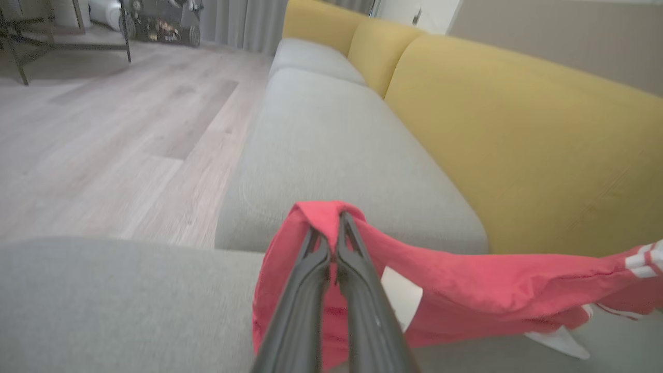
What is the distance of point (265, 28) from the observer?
2.953 m

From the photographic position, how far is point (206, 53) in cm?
242.4

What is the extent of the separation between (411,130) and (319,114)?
0.440 meters

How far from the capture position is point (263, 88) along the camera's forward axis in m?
2.034

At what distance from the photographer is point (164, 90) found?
1513mm

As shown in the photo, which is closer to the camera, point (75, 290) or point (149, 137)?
point (75, 290)

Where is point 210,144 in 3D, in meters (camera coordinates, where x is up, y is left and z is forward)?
(0.246, 0.565, 1.168)

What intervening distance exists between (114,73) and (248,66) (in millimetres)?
1194

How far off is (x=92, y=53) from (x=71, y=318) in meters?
2.384

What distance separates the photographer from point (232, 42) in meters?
2.988

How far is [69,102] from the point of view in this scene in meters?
1.129

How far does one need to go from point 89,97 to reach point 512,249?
185.2 cm

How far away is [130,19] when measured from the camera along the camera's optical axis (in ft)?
7.007

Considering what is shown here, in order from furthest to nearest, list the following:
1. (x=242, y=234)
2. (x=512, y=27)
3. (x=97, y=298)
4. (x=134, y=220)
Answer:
1. (x=512, y=27)
2. (x=134, y=220)
3. (x=242, y=234)
4. (x=97, y=298)

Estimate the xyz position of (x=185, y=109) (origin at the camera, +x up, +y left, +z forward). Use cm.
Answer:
(49.2, 81.1, 138.0)

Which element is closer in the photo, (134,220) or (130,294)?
(130,294)

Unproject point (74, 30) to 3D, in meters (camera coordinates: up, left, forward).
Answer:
(1.413, 2.164, 1.972)

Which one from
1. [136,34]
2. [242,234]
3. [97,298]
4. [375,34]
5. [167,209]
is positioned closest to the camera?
[97,298]

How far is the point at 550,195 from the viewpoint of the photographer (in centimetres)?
47.9

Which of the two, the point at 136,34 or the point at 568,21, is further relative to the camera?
the point at 136,34

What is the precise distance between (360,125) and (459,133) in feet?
0.974

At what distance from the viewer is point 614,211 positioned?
1.361 feet

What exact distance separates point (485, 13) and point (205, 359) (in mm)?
1613
